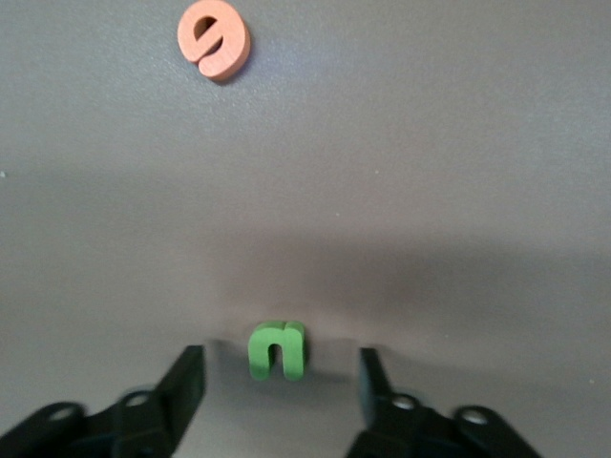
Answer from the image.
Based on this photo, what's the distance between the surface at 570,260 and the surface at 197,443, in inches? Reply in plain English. A string stretched from the surface at 570,260 to the surface at 197,443 would measure 7.2 in.
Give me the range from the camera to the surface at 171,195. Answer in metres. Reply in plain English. The surface at 171,195 has a depth from the camera of 0.155 m.
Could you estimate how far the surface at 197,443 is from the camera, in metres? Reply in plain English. The surface at 197,443 sits 0.173 m from the camera.
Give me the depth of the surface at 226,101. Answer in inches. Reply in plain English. The surface at 226,101 lies at roughly 5.8 in from the camera.
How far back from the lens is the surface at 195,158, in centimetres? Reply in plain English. The surface at 195,158 is at a depth of 15.1 cm.
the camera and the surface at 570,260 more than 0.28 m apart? Nope.
